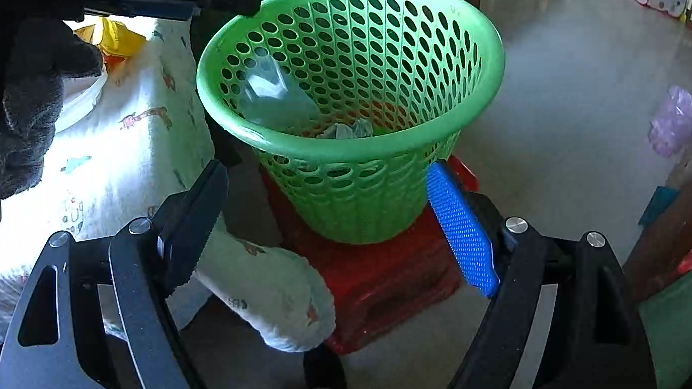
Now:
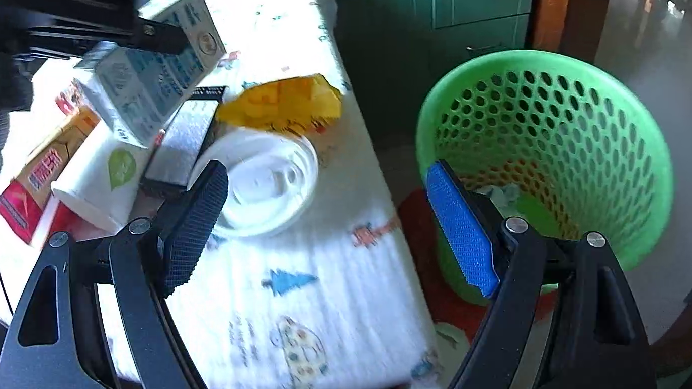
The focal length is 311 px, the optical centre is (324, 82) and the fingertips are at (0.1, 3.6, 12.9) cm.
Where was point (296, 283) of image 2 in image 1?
[79, 163]
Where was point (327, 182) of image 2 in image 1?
[117, 94]
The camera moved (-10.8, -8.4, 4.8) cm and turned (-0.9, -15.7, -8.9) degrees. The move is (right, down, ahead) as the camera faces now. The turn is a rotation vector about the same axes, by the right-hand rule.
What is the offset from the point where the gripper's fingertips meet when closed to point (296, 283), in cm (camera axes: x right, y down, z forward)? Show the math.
Match in image 1: (79, 163)
Lens distortion: too large to triangulate
Estimated depth ≈ 14.8 cm
Right of the camera ≈ -1.6 cm
Down from the camera ≈ 11.3 cm
From the fingertips = (right, down, depth) - fingertips = (-1.6, 11.3, 14.8) - (0.1, 3.6, 12.9) = (-1.7, 7.7, 1.9) cm
If I closed now, would that point be between the fingertips? no
